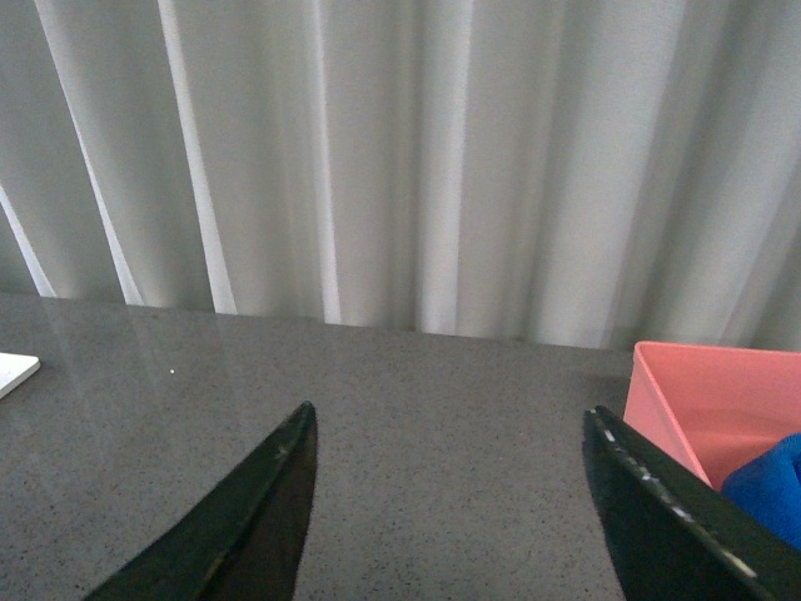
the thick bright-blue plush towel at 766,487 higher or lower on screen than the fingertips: lower
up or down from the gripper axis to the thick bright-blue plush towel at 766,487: down
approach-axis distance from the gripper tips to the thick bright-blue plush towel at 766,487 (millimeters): 171
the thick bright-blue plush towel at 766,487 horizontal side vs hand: right
